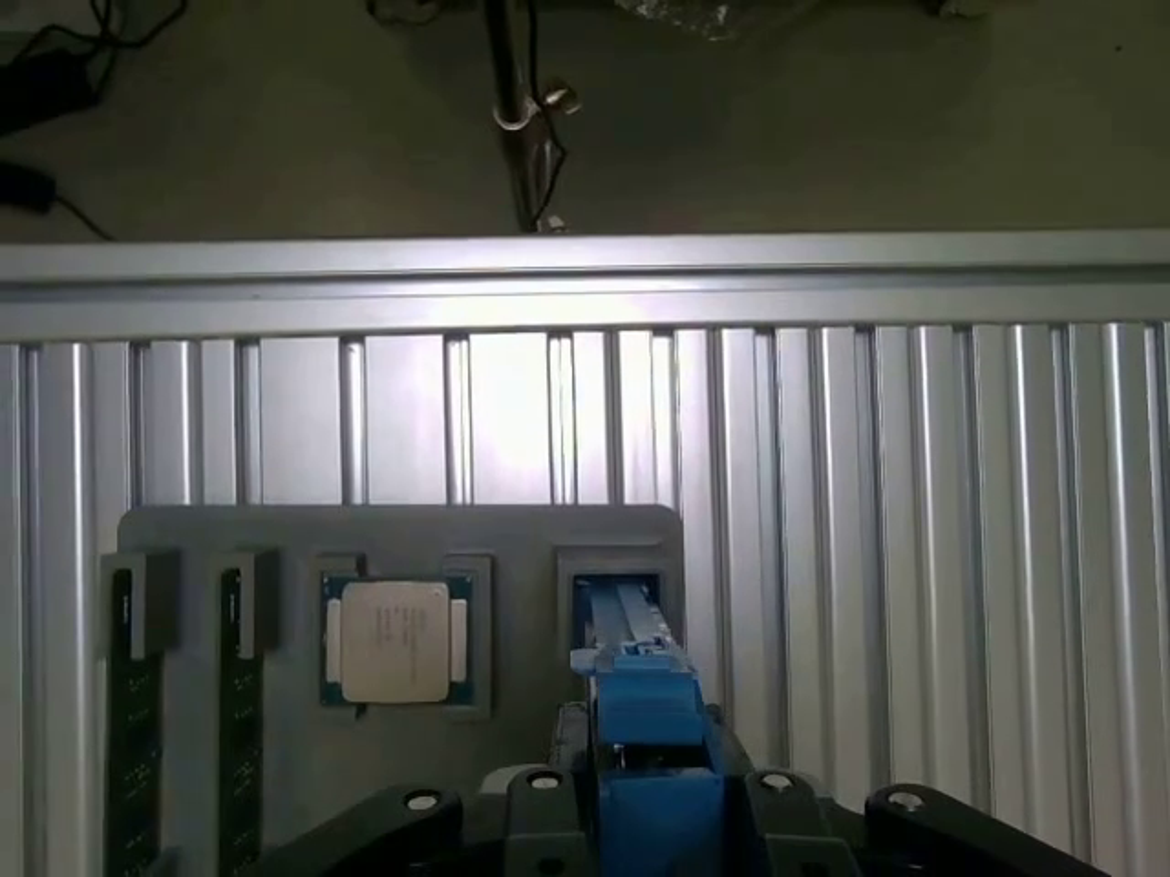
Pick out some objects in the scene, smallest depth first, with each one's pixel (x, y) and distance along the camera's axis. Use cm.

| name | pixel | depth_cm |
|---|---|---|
| gray plastic tray | [319, 762] | 25.9 |
| black power adapter | [37, 88] | 108.6 |

